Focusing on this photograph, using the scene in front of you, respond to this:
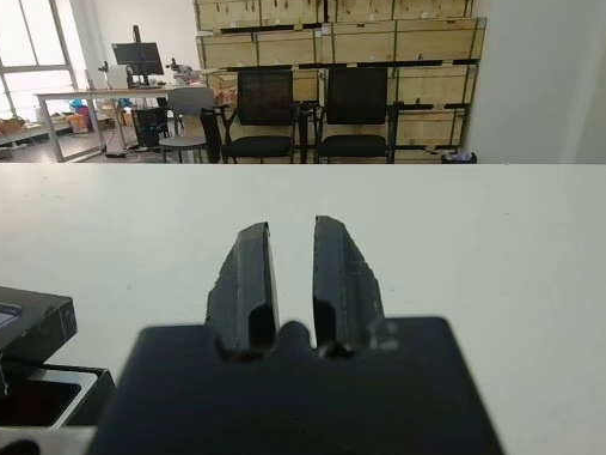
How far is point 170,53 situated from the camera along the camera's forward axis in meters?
3.836

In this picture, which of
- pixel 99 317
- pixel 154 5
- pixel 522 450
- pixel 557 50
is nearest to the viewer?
pixel 522 450

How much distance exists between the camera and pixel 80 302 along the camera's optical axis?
0.951ft

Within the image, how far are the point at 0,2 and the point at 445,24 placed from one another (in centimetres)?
441.6

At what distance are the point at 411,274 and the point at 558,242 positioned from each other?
0.181 meters

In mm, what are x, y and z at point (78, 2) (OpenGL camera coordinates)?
(-2498, 2492, -3987)

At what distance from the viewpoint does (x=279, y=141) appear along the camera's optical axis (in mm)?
2227

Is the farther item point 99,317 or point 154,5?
point 154,5

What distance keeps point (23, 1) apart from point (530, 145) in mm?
5225

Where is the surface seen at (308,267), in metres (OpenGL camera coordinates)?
(0.006, -0.038, -0.333)

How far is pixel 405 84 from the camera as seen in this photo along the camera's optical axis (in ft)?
8.068

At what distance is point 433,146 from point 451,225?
7.665ft

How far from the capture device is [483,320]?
257 millimetres

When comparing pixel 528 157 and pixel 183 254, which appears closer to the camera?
pixel 183 254

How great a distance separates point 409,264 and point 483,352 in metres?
0.120

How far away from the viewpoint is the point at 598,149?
7.147 feet

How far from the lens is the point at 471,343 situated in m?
0.236

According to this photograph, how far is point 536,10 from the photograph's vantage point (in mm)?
2122

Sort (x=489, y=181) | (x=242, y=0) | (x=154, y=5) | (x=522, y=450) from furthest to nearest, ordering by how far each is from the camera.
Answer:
(x=154, y=5) → (x=242, y=0) → (x=489, y=181) → (x=522, y=450)

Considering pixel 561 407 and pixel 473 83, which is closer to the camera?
pixel 561 407

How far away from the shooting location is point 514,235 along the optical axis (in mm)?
391

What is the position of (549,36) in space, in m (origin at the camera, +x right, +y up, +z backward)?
(1.462, 1.132, -2.133)

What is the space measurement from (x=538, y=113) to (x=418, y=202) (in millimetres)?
2329
